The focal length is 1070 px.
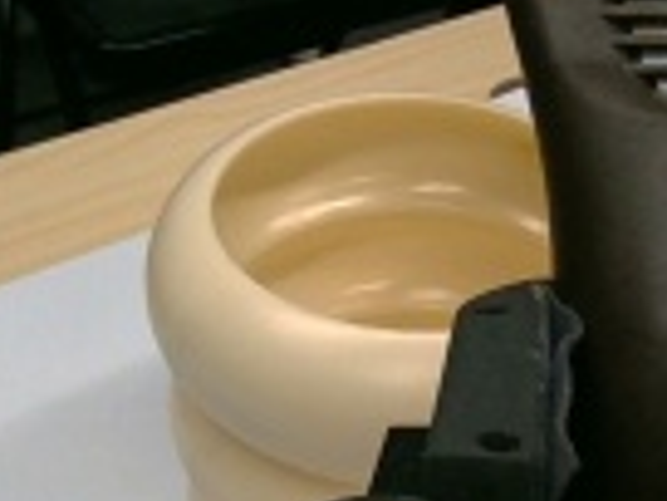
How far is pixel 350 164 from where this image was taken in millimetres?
250

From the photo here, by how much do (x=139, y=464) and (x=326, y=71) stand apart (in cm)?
25.8

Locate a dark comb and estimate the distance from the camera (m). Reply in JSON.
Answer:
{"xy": [654, 228], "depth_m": 0.097}

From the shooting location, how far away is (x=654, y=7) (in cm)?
10.3

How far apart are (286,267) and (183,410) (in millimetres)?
50

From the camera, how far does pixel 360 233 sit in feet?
0.856

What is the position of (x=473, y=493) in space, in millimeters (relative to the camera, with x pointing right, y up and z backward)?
(10, -17, -76)

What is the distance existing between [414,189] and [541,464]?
0.593 feet

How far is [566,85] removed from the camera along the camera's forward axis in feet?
0.334

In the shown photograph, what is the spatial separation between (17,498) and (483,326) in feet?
0.698

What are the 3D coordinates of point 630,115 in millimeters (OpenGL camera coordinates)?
(28, 13, -99)

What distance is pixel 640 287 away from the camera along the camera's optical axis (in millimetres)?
96

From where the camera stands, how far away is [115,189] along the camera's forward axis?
1.400 ft

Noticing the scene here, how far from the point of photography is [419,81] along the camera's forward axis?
484 mm

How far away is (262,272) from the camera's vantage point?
0.829 ft
